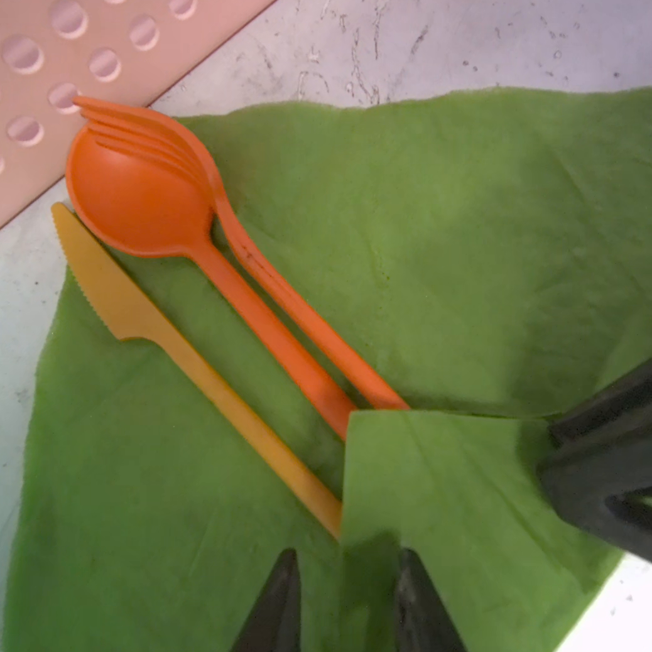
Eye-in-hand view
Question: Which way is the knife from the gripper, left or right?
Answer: Left

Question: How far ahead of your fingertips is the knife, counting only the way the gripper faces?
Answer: 0.059 m

